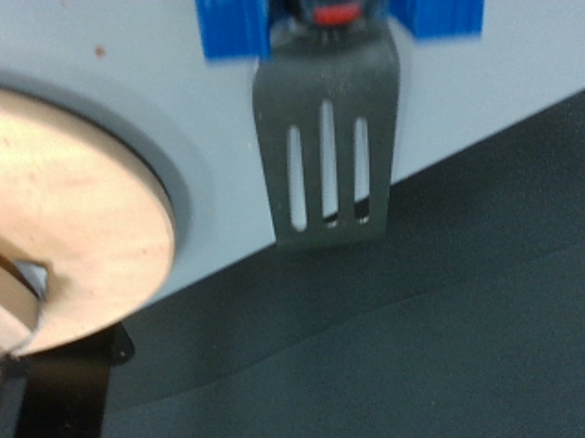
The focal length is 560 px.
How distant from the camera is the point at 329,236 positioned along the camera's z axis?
0.21m

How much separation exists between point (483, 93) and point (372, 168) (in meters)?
0.04

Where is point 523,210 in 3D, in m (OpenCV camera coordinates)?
(0.136, -0.004, 0.343)

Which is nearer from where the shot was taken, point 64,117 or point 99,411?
point 64,117

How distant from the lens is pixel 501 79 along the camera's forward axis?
0.549 ft

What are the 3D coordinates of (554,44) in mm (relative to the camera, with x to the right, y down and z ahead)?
(72, -49, 160)

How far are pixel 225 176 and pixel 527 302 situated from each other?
20.4 cm

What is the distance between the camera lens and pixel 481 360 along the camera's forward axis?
0.30m

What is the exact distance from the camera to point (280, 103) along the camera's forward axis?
0.16m

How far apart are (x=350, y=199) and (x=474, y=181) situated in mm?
199

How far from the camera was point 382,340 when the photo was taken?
33.6 cm

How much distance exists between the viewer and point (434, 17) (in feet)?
0.32

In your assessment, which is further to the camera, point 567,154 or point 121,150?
point 567,154

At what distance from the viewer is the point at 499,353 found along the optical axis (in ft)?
0.98

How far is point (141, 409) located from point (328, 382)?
0.16 metres

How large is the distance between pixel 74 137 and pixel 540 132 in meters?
0.31

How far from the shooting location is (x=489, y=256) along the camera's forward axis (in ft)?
1.10

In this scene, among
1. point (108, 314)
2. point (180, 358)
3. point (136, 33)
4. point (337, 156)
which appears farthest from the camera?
point (180, 358)

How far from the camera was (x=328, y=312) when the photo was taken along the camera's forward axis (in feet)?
1.20

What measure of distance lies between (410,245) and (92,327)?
0.703 feet

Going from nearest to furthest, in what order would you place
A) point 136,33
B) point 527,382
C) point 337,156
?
point 136,33, point 337,156, point 527,382

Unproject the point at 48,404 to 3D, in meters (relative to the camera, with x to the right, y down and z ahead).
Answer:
(-0.093, 0.069, 0.208)

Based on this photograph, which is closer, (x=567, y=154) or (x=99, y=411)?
(x=99, y=411)
